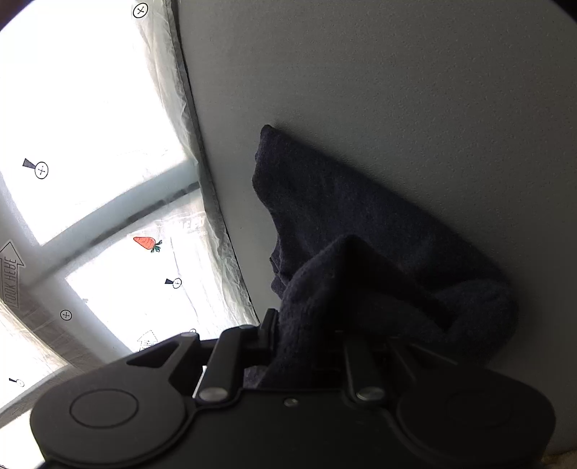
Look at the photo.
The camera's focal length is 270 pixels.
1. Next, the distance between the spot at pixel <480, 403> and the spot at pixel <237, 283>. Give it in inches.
24.9
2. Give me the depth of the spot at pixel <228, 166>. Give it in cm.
40.6
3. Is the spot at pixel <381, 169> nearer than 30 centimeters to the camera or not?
Yes.
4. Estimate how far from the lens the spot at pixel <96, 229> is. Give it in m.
0.341
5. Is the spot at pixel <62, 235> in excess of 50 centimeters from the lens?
No.
